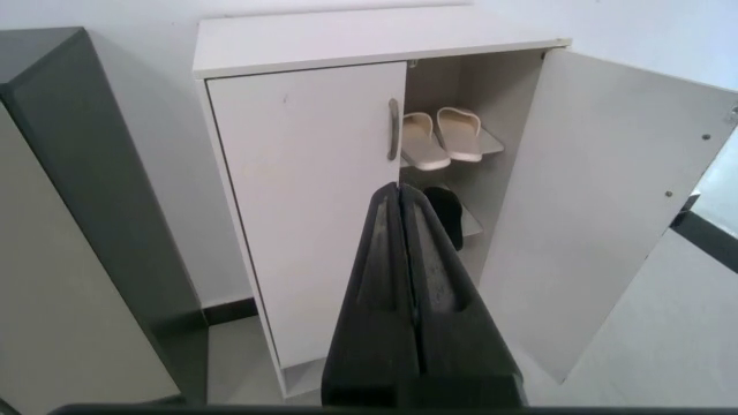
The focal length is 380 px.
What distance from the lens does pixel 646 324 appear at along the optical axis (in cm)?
107.3

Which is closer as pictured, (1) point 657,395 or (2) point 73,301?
(2) point 73,301

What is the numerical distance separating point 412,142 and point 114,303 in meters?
0.524

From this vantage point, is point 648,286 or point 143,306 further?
point 648,286

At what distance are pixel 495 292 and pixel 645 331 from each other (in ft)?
1.895

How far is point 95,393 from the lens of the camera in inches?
26.90

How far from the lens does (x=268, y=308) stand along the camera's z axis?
2.169 feet

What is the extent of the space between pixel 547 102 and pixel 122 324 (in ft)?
2.384

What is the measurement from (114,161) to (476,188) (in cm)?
65.7

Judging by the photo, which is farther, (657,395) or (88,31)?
(657,395)

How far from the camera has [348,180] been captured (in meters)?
0.544

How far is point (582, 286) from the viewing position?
614mm

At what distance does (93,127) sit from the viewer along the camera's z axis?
0.536 m

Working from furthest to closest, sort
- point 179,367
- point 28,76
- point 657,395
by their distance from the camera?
point 657,395 > point 179,367 > point 28,76

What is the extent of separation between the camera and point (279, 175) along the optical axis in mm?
503

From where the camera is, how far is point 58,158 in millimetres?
434

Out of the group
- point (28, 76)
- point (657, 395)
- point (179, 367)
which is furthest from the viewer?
point (657, 395)

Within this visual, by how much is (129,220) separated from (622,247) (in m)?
0.744

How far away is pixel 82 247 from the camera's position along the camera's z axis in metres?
0.484

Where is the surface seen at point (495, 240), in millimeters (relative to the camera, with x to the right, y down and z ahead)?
(261, 56, 772)

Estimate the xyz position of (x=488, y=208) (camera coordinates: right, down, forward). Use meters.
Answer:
(0.248, -0.009, 0.775)

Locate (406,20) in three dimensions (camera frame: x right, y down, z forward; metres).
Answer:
(0.062, -0.296, 0.588)

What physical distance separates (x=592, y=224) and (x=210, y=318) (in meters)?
0.901
